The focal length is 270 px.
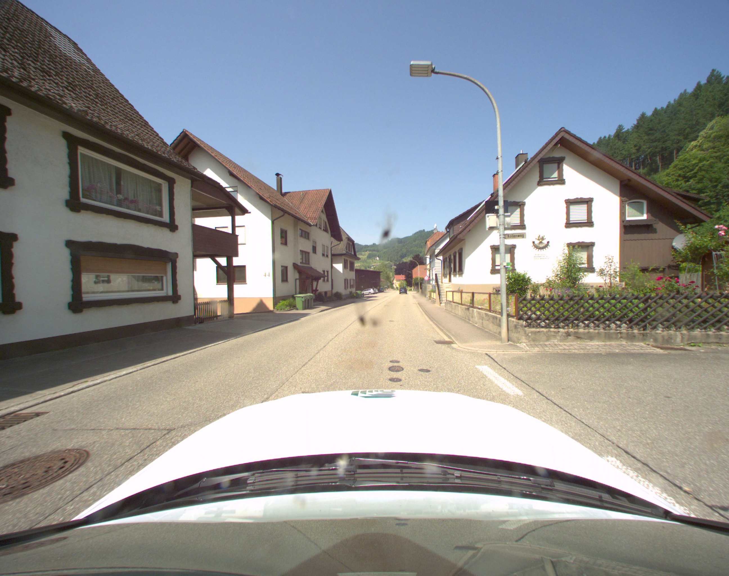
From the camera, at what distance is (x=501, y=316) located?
7134 millimetres

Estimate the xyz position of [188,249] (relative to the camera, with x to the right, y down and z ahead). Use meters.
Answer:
(-7.00, -1.41, 10.56)

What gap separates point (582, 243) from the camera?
15.3 meters

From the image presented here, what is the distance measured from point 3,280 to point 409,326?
422 inches

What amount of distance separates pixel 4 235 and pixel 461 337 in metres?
11.1

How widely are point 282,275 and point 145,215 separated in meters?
14.5

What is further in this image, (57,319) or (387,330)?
(387,330)

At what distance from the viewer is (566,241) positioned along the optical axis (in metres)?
15.5

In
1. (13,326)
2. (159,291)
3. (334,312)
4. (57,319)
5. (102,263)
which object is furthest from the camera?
(334,312)

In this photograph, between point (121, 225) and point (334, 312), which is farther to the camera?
point (334, 312)

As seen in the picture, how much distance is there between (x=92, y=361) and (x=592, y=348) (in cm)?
1083

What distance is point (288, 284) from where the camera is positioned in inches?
856

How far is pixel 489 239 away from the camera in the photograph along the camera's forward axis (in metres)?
16.2

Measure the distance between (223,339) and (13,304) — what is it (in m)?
4.32

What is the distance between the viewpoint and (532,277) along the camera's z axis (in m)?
15.9

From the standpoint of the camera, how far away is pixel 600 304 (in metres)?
6.94

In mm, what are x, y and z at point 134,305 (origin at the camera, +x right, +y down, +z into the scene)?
(-7292, 597, 8456)

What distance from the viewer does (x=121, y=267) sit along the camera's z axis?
8223 millimetres

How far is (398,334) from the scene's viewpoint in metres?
9.00

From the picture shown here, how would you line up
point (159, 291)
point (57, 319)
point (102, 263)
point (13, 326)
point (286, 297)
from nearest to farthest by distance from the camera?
point (13, 326)
point (57, 319)
point (102, 263)
point (159, 291)
point (286, 297)

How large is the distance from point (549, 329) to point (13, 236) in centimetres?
1228

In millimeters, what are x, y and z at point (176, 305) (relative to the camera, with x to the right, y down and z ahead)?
(-7047, 678, 9965)
